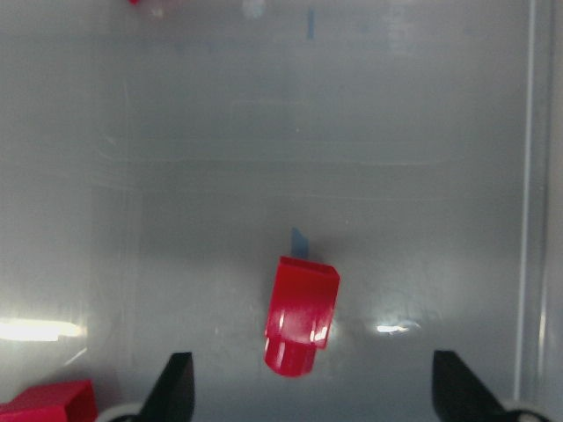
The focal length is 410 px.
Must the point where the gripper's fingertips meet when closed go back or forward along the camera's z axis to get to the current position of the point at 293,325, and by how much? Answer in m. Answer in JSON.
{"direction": "forward", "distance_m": 0.038}

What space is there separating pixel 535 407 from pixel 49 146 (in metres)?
0.32

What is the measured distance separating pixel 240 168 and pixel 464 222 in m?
0.13

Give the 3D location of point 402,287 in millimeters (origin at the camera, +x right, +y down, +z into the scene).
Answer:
(67, 45, 234)

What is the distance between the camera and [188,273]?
23.4cm

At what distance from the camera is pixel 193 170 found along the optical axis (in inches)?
9.11

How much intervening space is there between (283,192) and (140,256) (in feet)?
0.29

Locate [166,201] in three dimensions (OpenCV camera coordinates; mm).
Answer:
(-68, -5, 232)

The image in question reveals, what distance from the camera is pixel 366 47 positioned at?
22.8 centimetres

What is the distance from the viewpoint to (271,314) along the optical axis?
0.654ft

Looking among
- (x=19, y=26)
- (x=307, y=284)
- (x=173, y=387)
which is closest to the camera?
(x=173, y=387)

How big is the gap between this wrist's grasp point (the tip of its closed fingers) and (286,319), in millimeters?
40

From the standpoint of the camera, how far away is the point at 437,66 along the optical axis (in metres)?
0.23

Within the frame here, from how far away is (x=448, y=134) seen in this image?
9.07 inches

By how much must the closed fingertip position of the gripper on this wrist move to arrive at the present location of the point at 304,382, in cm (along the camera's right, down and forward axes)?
(0.0, 4.2, 7.6)

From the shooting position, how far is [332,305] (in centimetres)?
19.8

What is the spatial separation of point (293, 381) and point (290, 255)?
74mm

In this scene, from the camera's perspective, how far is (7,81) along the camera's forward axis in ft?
0.75

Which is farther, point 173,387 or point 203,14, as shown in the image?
point 203,14

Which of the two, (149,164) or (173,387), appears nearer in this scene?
(173,387)

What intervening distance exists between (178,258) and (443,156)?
16.2 centimetres

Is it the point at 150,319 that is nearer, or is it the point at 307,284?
the point at 307,284

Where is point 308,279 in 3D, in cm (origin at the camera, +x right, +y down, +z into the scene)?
(1.1, 3.4, 19.9)

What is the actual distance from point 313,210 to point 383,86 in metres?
0.08

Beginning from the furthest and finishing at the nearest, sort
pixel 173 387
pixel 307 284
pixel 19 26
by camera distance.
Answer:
pixel 19 26 → pixel 307 284 → pixel 173 387

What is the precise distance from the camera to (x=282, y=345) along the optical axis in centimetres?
20.0

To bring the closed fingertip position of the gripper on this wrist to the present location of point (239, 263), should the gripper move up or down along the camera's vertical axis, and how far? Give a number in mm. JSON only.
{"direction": "up", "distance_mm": 28}
